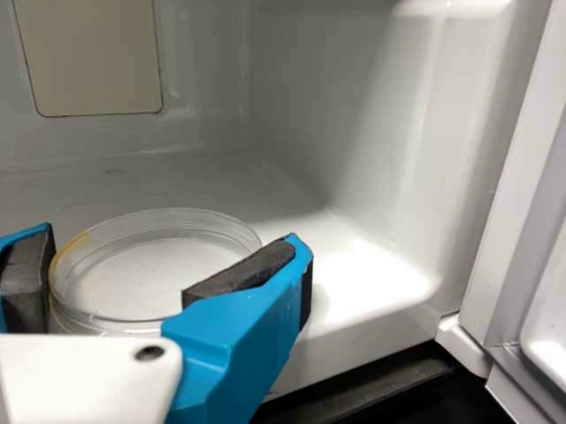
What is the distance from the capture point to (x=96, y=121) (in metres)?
0.381

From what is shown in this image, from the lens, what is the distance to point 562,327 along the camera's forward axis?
0.167m

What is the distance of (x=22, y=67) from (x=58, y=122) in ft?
0.171

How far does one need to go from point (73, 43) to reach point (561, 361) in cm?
40.4

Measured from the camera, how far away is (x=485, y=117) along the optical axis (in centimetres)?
17.2

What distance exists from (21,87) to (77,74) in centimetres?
4.6

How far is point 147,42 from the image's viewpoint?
1.241ft

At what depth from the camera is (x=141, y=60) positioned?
384 millimetres

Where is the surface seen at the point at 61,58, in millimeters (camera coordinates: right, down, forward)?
(-190, -130, 347)

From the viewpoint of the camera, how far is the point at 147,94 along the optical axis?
1.310 ft

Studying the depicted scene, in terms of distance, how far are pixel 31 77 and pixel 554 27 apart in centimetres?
37.1

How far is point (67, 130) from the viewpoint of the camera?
371 mm

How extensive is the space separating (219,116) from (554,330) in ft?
1.190

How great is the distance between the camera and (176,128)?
42.4 centimetres

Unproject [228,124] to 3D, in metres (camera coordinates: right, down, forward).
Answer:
(-0.058, -0.096, 0.449)

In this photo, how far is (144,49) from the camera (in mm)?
380

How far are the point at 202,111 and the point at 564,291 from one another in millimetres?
362

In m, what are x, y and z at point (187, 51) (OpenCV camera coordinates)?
(-0.092, -0.157, 0.399)
